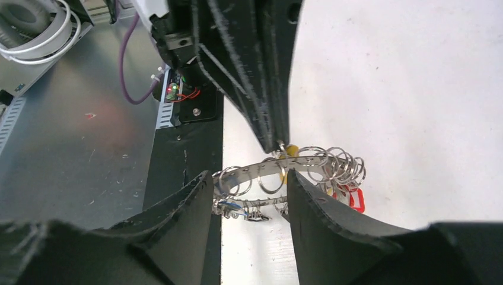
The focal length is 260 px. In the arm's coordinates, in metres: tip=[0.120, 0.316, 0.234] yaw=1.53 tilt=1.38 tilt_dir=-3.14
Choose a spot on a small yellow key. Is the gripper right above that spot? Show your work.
Small yellow key: at (292, 148)
Spot straight below the gripper: (282, 235)
Offset right in the picture ≈ 0.025 m
Offset up in the picture ≈ 0.025 m
Picture right, in the arm's axes = (cos(yaw), sin(yaw)) = (cos(1.53), sin(1.53)) = (0.041, 0.999)
Picture up, in the arm's axes = (-sin(yaw), cos(yaw)) = (-0.999, 0.041)
Move = offset right × picture right + offset up × picture up = 0.025 × (0.041, 0.999) + 0.025 × (-0.999, 0.041) = (-0.024, 0.026) m
New position = tip + move = (0.120, 0.316) + (-0.024, 0.026) = (0.096, 0.342) m
Distance to move = √((-0.024)² + 0.026²) = 0.035 m
Lined up (within 0.02 m)? 0.035 ≥ 0.02, so no
